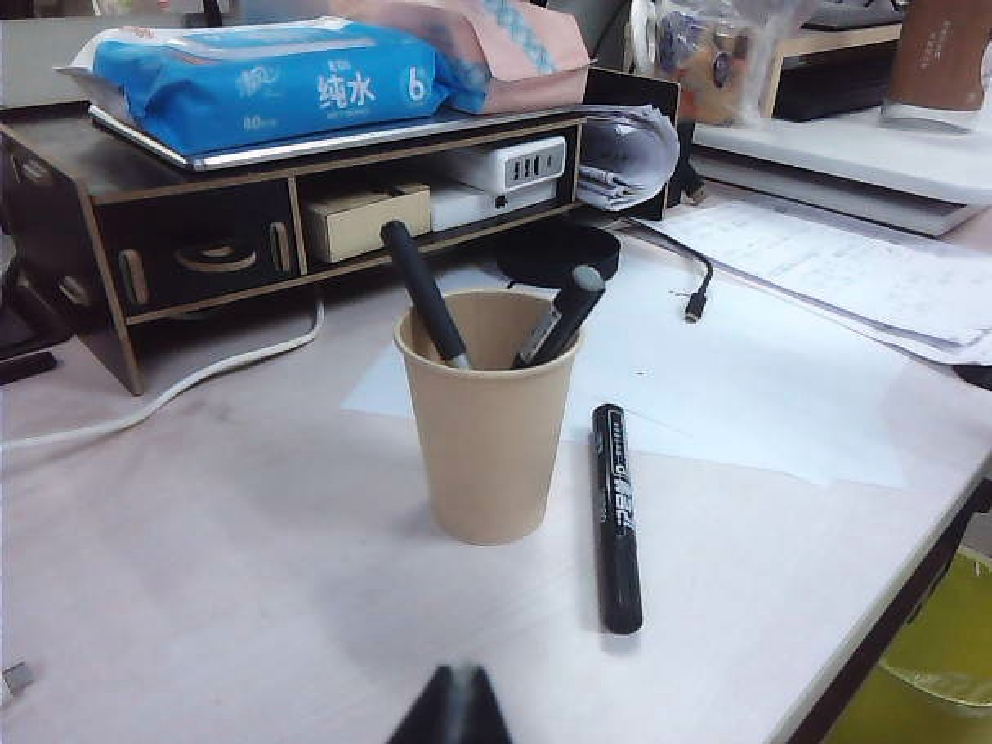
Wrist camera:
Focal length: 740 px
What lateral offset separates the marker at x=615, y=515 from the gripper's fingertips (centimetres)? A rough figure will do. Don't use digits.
Right by four centimetres.
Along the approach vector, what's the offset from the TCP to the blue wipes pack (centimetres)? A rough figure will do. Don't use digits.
Thirty-five centimetres.
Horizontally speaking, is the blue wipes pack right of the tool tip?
Nope.
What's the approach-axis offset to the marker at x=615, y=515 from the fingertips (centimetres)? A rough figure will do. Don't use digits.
Nineteen centimetres.
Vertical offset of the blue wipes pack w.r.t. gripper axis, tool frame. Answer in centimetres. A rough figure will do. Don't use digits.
Up by three centimetres.
